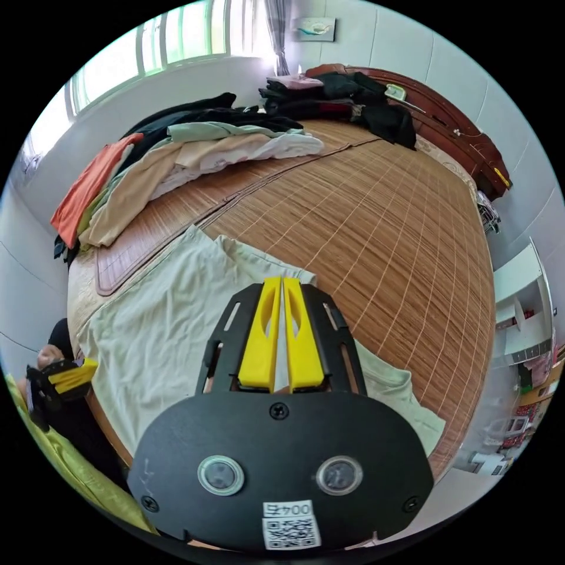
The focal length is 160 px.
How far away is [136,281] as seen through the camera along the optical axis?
0.743 ft

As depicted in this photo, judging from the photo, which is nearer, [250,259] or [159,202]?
[250,259]

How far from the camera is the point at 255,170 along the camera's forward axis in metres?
0.369

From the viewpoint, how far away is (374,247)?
0.281 metres

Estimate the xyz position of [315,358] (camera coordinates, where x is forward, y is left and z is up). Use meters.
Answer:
(0.068, -0.014, -0.031)

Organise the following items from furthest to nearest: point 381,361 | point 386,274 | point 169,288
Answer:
point 386,274, point 169,288, point 381,361

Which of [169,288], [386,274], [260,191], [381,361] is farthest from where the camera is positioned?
[260,191]

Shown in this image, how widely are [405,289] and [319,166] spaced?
15.58 inches

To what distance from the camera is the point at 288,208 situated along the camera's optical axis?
0.309 metres

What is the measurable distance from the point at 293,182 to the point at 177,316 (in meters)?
0.371

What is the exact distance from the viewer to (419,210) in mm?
349

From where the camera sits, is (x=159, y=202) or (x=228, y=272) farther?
(x=159, y=202)

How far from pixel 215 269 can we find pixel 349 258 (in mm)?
223

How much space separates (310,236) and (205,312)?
0.214 m

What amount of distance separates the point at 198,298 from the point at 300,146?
0.504 meters

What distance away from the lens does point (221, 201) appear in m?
0.316

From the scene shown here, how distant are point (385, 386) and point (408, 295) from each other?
162 millimetres

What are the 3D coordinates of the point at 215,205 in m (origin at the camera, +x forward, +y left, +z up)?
(0.310, 0.146, 0.174)

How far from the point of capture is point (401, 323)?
0.741 ft

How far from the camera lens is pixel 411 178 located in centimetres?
43.6

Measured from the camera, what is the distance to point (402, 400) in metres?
0.169

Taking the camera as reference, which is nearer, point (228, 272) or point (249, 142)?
point (228, 272)

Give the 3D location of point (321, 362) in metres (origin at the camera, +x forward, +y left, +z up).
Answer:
(0.065, -0.016, -0.033)
